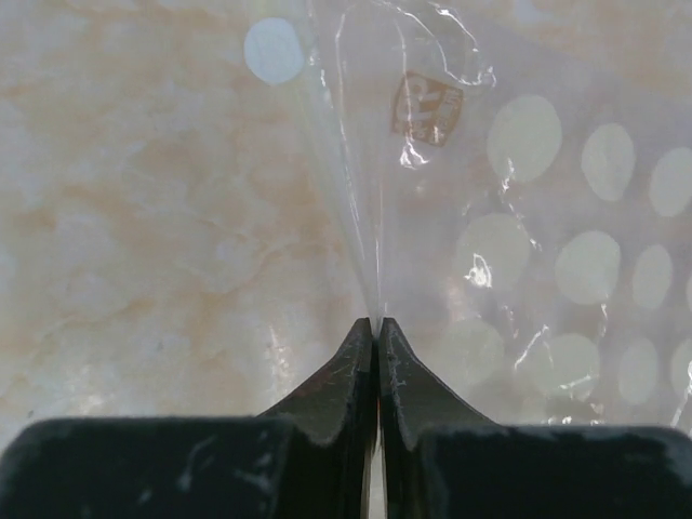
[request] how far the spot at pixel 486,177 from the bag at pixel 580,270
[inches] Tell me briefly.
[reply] About 2.6 inches.
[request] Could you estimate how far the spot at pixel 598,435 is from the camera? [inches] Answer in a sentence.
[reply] The camera is 1.2 inches from the spot at pixel 598,435.
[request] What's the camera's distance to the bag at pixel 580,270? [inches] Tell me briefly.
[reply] Roughly 8.8 inches from the viewpoint.
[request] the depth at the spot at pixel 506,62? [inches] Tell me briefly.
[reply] 8.7 inches from the camera.
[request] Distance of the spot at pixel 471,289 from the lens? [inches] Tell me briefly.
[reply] 8.8 inches.
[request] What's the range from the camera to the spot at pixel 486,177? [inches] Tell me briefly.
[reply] Around 8.7 inches.
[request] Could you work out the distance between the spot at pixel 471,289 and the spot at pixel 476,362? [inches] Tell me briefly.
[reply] Around 1.4 inches, point to point.
